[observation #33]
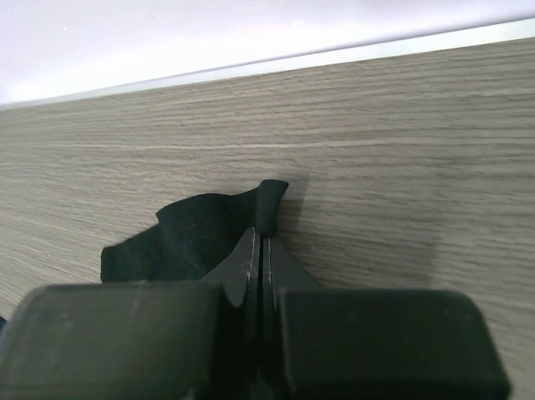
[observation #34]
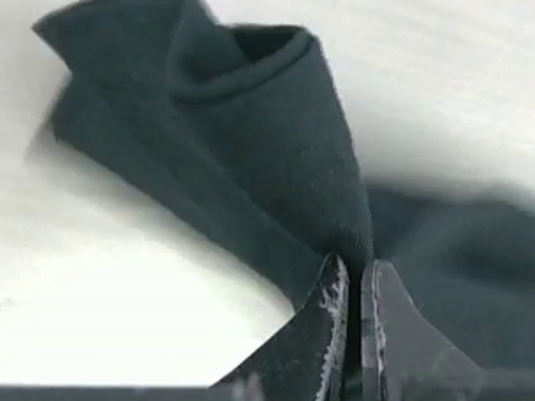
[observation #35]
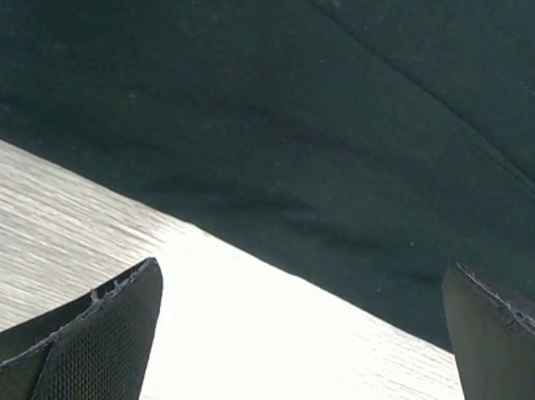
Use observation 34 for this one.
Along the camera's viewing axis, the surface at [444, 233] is 459 millimetres out.
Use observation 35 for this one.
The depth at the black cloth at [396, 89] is 271 millimetres.
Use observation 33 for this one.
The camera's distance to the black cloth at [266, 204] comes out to 140 millimetres.
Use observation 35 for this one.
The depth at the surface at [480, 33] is 272 millimetres.
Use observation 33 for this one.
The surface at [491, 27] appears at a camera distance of 120 millimetres.
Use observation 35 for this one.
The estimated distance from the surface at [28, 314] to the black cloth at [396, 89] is 224 millimetres.
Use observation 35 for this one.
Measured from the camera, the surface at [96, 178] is 259 millimetres away.
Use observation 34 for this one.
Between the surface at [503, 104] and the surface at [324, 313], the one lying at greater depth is the surface at [503, 104].
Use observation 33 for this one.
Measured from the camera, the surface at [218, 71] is 191 millimetres away.
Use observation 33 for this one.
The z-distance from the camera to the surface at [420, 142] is 124 millimetres.
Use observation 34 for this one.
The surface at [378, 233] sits 449 millimetres from the camera.
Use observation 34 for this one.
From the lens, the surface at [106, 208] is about 420 millimetres away.
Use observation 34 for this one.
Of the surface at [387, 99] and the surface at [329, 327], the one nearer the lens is the surface at [329, 327].
